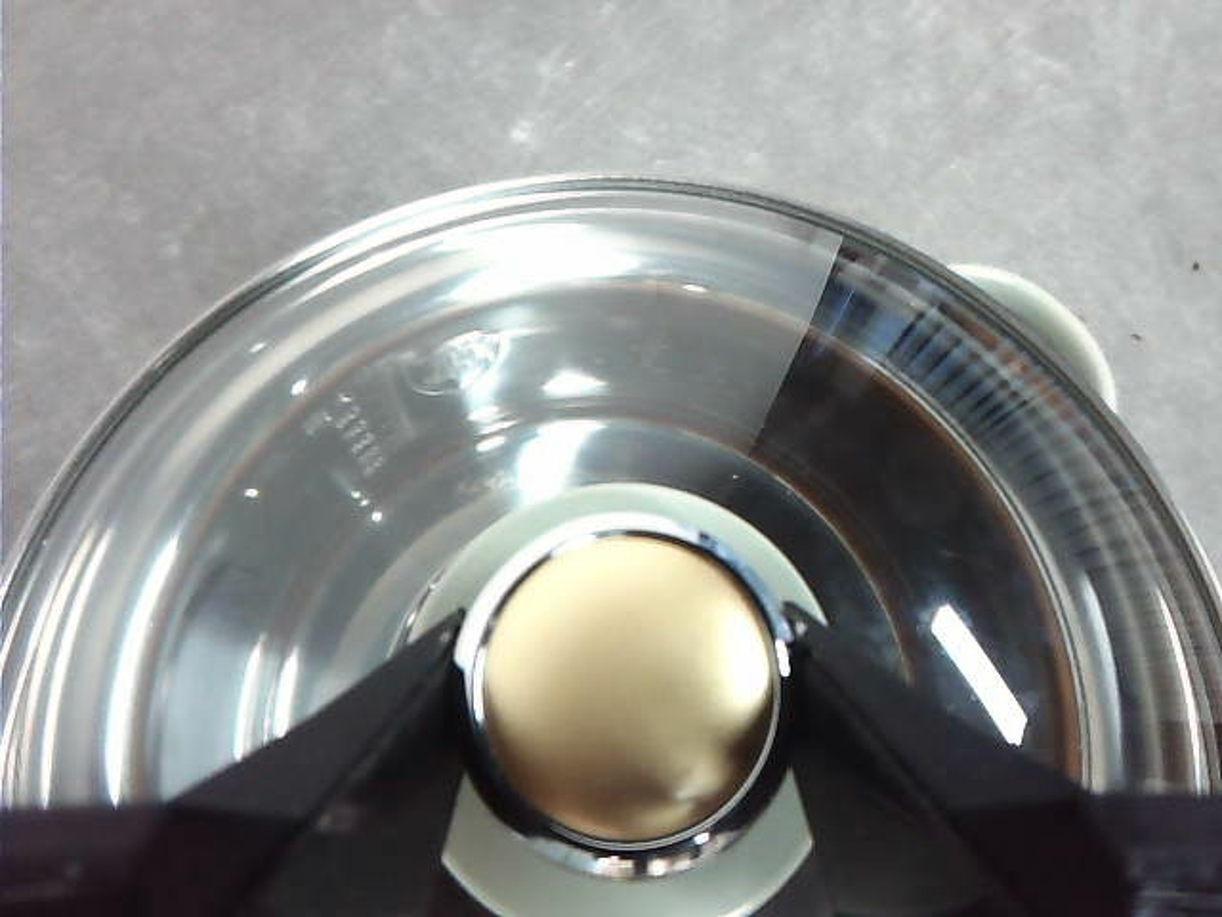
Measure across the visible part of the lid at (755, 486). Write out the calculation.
True size ≈ 22.6 cm
Endpoints: (52, 495), (1156, 481)
Size in pixels = sqrt((1156 - 52)^2 + (495 - 481)^2) = 1104 px
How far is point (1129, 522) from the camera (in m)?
0.18
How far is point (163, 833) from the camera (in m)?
0.07
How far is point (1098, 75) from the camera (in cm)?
43.4
